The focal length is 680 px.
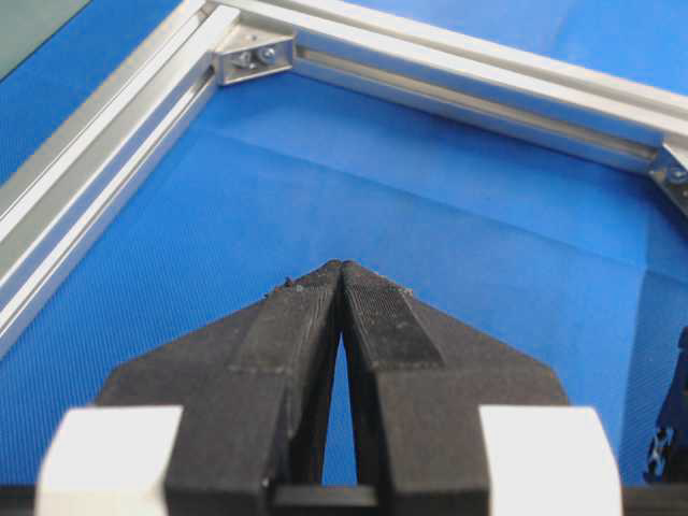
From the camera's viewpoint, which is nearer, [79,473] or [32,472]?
[79,473]

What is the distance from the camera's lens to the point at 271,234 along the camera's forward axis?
28.2cm

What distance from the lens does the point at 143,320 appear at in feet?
0.83

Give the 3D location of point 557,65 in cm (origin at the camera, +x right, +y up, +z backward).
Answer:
(10.6, 8.8, -32.1)

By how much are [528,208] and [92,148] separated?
7.33 inches

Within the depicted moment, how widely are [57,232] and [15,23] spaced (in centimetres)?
15.6

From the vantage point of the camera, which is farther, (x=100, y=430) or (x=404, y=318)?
(x=404, y=318)

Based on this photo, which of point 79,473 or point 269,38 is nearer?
point 79,473

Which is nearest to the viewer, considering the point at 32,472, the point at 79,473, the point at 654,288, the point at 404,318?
the point at 79,473

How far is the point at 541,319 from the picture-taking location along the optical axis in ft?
0.87

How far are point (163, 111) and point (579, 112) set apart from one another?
7.36 inches

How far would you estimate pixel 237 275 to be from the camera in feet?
0.88

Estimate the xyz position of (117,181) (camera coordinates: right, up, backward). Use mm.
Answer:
(-88, 30, -282)

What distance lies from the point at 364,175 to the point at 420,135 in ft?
0.13

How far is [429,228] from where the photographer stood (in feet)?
0.95

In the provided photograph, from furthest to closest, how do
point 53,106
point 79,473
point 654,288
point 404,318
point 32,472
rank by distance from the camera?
point 53,106, point 654,288, point 32,472, point 404,318, point 79,473

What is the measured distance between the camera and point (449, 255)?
28.2cm

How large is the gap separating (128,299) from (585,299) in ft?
0.58

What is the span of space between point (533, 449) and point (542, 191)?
0.853ft

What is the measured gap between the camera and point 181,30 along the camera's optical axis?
332 millimetres

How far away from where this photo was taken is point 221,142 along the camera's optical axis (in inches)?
12.39

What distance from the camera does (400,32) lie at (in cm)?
33.4

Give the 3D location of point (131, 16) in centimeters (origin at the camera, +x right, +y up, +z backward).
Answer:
(-10.9, 12.9, -37.1)
